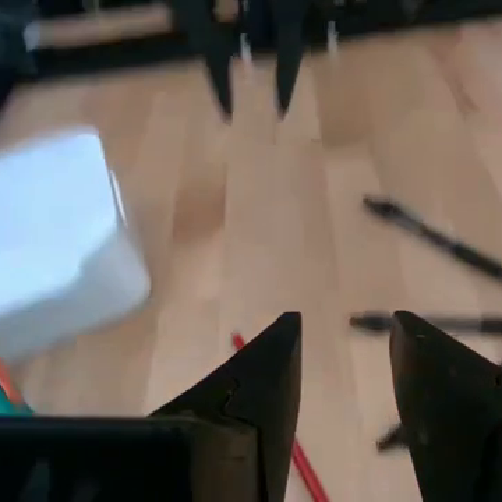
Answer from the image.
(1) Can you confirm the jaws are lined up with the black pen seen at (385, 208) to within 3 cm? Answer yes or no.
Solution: No.
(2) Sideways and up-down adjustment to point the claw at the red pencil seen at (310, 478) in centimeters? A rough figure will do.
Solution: 1 to the left and 15 down
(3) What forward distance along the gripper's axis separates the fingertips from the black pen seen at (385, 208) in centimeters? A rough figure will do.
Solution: 27
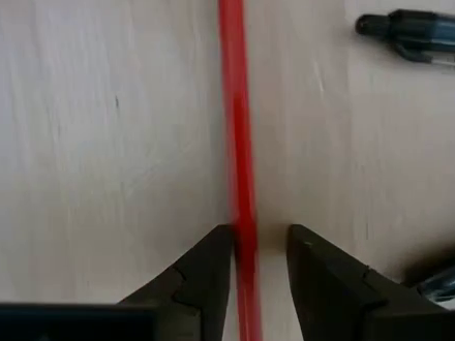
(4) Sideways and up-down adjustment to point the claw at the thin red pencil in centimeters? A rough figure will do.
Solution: 1 to the left and 7 up
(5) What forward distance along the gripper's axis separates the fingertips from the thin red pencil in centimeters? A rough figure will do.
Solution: 1
